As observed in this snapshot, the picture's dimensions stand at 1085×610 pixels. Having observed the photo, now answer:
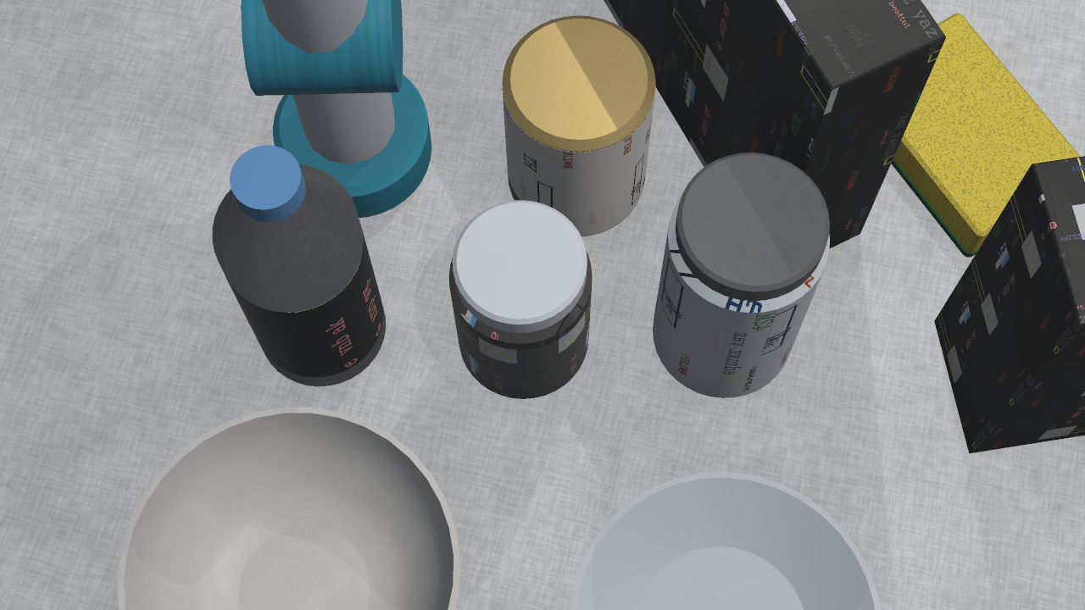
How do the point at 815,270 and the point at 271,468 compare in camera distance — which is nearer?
the point at 815,270

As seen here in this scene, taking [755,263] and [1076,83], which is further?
[1076,83]

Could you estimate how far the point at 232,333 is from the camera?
85.3 cm

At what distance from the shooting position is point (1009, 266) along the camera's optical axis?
72.4 centimetres

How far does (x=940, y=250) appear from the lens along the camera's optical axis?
0.867 m

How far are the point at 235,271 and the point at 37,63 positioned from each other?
0.875ft

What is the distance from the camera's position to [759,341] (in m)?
0.755

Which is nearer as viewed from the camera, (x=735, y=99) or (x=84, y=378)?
(x=735, y=99)

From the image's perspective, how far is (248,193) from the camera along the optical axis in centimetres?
68.3

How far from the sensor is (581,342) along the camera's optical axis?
0.805m

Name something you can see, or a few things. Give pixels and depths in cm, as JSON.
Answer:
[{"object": "bottle", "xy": [299, 268], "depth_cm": 71.6}]

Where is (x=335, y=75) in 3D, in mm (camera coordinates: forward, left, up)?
(750, 95, 106)

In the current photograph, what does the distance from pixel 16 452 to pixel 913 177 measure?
0.489 metres

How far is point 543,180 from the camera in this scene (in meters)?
0.811

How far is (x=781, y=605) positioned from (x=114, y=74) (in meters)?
0.464

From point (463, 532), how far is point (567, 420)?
3.08 inches

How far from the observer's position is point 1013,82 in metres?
0.869

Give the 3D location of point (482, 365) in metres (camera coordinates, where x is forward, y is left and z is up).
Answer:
(0.803, 0.029, -0.030)
